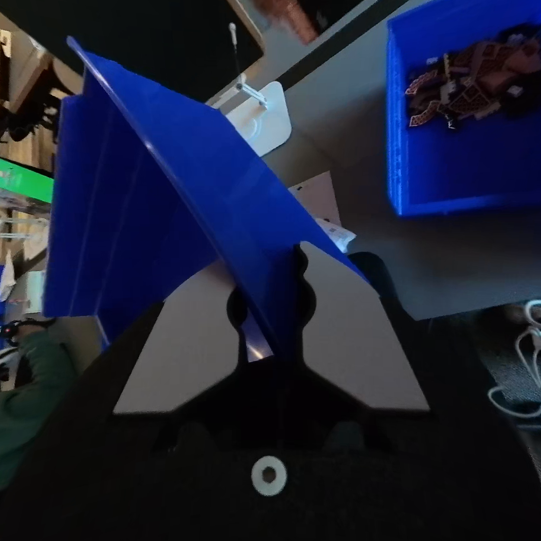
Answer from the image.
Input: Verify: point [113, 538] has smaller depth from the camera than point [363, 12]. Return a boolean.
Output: true
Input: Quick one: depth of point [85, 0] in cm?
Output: 43.6
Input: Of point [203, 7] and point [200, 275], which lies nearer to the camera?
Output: point [200, 275]
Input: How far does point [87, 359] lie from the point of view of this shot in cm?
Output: 100.2
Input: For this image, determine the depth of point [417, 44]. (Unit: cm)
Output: 47.9
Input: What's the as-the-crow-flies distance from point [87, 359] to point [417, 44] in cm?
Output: 119.5
